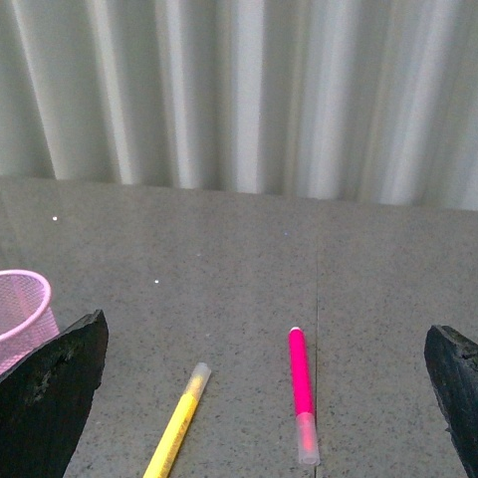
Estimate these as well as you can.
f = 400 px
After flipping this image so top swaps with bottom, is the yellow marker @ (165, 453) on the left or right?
left

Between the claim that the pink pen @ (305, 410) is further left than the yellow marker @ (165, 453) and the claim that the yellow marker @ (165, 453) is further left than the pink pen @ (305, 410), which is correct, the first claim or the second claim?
the second claim

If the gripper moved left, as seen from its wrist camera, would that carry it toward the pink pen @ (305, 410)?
no

